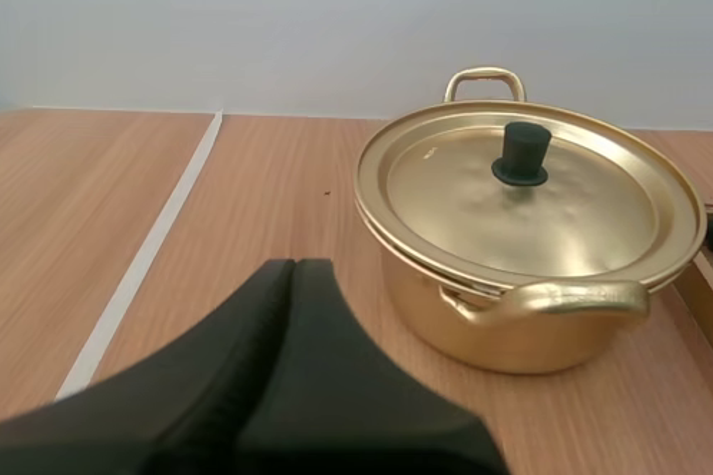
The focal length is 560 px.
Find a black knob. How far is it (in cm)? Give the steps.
Pixel: (521, 150)
Edges: (517, 184), (525, 122)
Size in pixels = sqrt((525 - 517)^2 + (184 - 122)^2) = 63 px
Actual size ≈ 3.1 cm
Depth = focal length * actual size / size in pixels = 560 * 3.1 / 63 = 27.6 cm
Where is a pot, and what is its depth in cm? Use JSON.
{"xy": [526, 309], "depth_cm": 19.6}
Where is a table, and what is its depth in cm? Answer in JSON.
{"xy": [26, 236], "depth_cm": 35.5}
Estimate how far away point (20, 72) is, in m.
0.496
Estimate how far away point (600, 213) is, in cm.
26.3
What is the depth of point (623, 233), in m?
0.252
